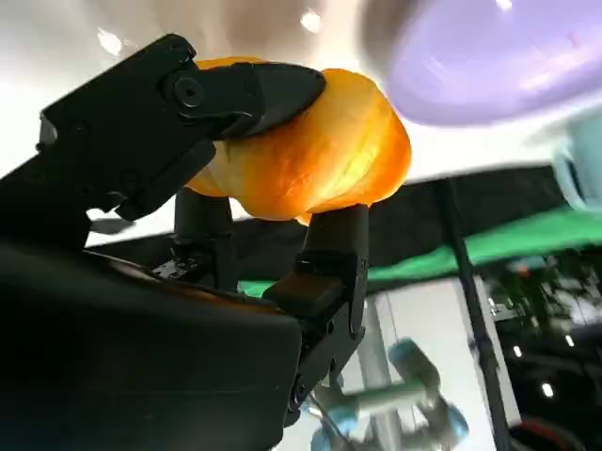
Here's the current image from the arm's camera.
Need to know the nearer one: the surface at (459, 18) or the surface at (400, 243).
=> The surface at (459, 18).
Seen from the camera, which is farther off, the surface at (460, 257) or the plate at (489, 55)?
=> The surface at (460, 257).
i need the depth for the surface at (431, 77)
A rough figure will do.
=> Approximately 228 mm.
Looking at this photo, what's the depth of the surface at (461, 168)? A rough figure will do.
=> Approximately 472 mm.
